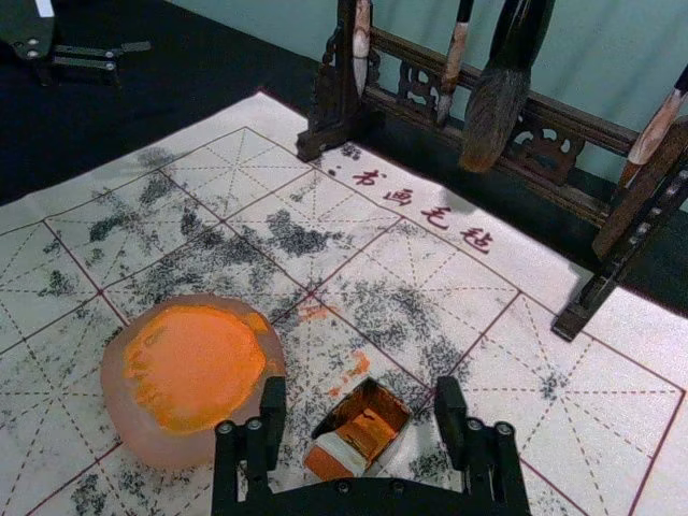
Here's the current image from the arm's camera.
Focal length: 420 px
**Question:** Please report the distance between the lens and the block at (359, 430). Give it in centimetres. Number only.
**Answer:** 20.8

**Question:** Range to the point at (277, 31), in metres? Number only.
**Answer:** 0.543

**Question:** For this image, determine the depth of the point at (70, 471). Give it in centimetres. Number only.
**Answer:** 20.7

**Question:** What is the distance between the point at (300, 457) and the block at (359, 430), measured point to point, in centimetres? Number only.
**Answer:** 3.4

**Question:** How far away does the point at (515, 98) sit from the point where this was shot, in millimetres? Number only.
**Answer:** 234

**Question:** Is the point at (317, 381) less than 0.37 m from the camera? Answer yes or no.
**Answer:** yes

